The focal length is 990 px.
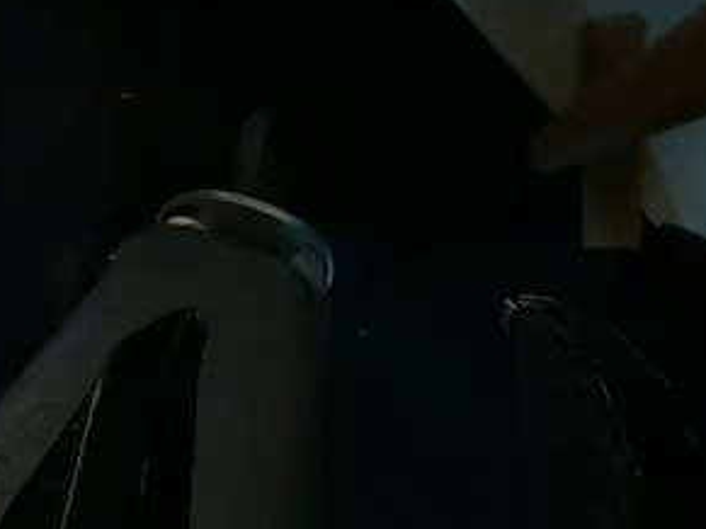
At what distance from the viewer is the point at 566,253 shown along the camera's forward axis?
0.633 meters

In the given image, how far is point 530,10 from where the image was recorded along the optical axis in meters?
0.619

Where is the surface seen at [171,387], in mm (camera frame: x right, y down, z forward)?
(-18, 12, 94)

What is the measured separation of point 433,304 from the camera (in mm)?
635

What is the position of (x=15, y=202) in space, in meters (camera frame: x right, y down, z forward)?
(-0.215, -0.040, 0.609)

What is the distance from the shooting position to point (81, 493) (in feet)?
0.262

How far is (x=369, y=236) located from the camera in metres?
0.629

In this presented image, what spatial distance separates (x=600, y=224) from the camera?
0.631 metres

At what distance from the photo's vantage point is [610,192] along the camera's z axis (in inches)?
24.74

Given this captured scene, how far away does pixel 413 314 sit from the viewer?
2.084 ft

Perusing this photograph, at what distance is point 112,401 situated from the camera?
0.299 feet

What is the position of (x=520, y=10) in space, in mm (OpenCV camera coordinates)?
(106, -162, 618)
